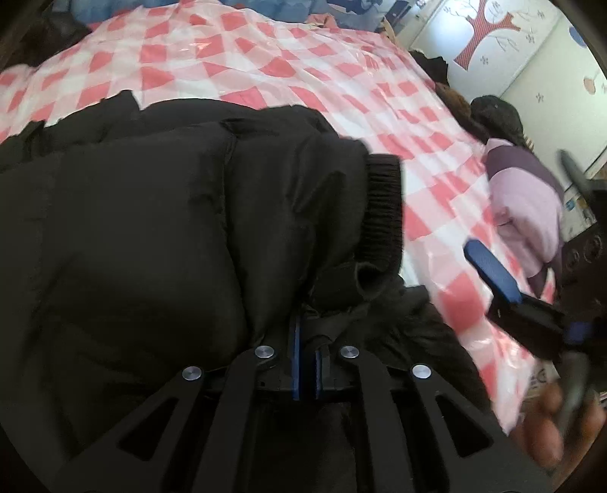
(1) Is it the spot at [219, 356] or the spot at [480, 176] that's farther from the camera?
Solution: the spot at [480, 176]
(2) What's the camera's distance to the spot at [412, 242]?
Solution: 23.8 cm
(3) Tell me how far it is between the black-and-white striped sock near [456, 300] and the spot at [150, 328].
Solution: I can't see the black-and-white striped sock here.
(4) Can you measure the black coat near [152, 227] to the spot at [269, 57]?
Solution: 45.1 cm
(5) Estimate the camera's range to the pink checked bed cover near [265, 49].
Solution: 35.5 cm
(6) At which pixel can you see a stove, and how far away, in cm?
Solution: No stove in view, so I can't say.
